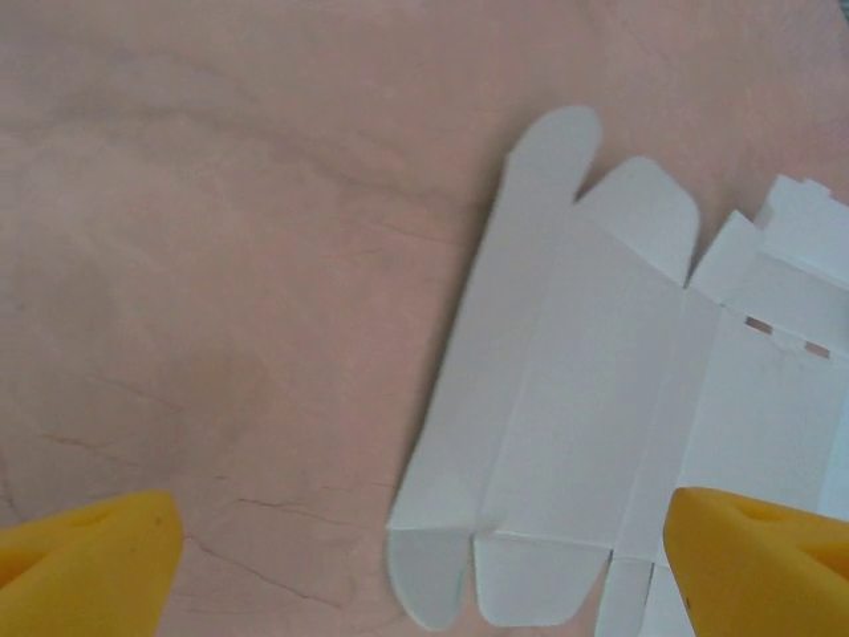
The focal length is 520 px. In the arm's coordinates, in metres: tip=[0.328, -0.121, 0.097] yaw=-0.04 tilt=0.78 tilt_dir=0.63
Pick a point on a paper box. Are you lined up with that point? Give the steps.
Paper box: pixel (597, 385)
Spot straight below the gripper: (257, 438)
Offset right in the image ≈ 0.164 m
Offset up in the image ≈ 0.004 m
Image right, in the arm's axes = (cos(yaw), sin(yaw)) = (cos(-0.04), sin(-0.04)) = (0.999, -0.040)
Image up, in the arm's axes = (-sin(yaw), cos(yaw)) = (0.040, 0.999)
Move = offset right × image right + offset up × image up = 0.164 × (0.999, -0.040) + 0.004 × (0.040, 0.999) = (0.164, -0.003) m
New position = tip + move = (0.328, -0.121) + (0.164, -0.003) = (0.492, -0.124) m
Distance to move = √(0.164² + (-0.003)²) = 0.164 m
Lined up (within 0.02 m)? 0.164 ≥ 0.02, so no
